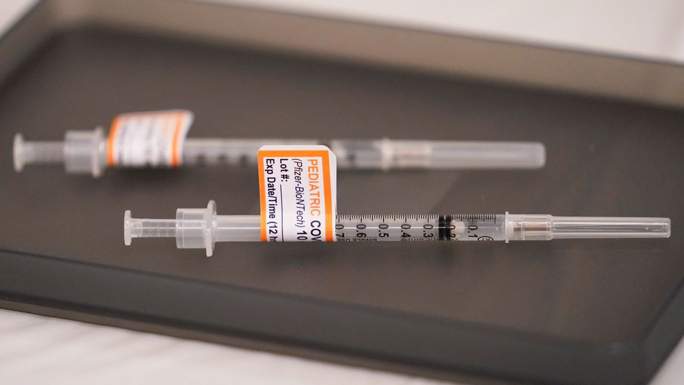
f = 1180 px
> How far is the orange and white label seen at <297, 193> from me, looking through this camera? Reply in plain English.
Depth: 298 millimetres.
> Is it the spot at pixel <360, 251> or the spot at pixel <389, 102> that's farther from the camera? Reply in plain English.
The spot at pixel <389, 102>, by depth.
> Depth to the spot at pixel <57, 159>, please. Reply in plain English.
Roughly 342 millimetres.
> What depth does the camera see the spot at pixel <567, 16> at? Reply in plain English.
Around 417 millimetres.
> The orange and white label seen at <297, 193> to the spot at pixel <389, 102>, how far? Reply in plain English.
Looks like 75 millimetres.
